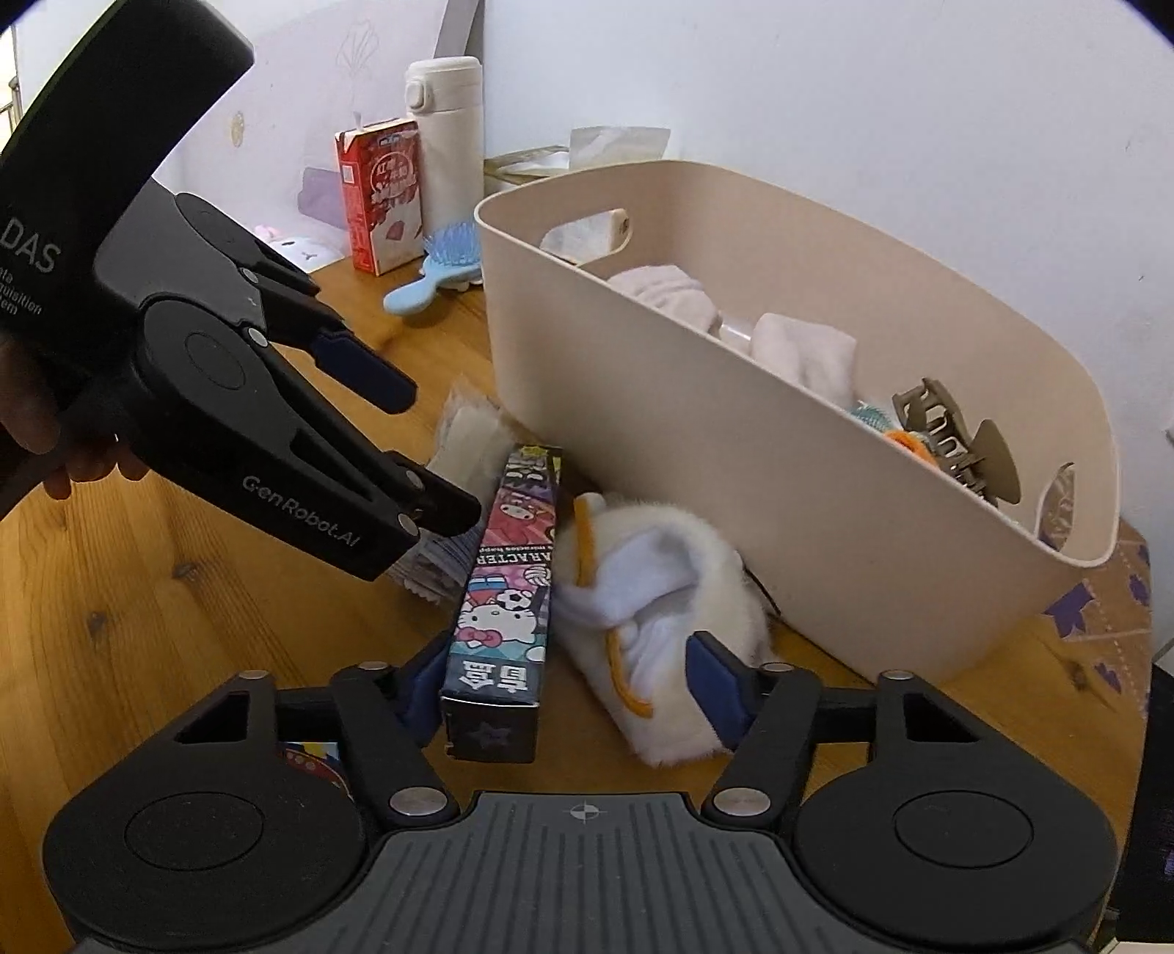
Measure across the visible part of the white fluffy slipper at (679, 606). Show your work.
Real size ≈ 7.0 cm
Edges: (581, 672), (743, 564)
Size in pixels = √((743 − 581)² + (672 − 564)²) = 195 px
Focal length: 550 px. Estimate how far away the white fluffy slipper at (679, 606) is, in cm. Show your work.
Depth = focal length × real size / size in pixels = 550 × 7.0 / 195 = 19.7 cm
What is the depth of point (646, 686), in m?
0.18
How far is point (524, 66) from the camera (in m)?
0.44
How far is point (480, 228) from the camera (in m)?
0.20
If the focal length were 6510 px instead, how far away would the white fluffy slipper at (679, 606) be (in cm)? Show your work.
Depth = focal length × real size / size in pixels = 6510 × 7.0 / 195 = 233.7 cm
